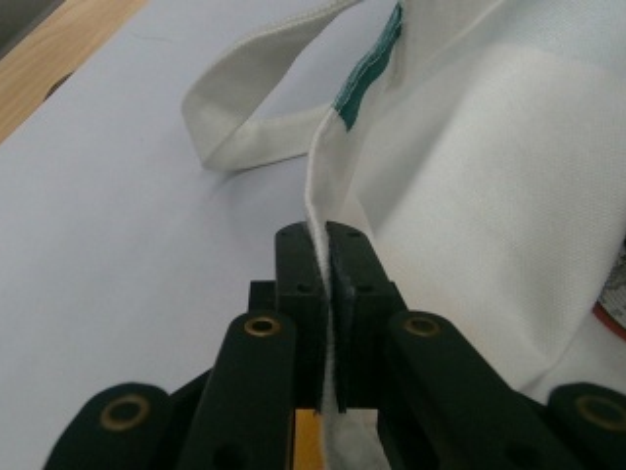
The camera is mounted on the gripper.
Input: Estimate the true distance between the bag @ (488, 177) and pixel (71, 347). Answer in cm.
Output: 18.0 cm.
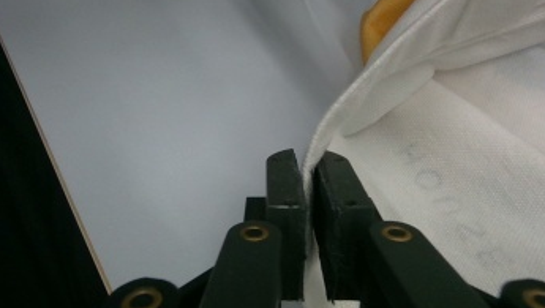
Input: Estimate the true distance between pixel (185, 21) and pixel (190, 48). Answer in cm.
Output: 1.6 cm.
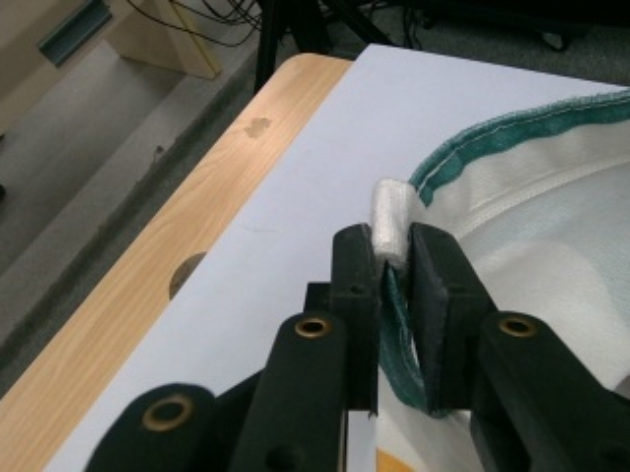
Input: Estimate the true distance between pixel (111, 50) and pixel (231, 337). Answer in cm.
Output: 191.5 cm.
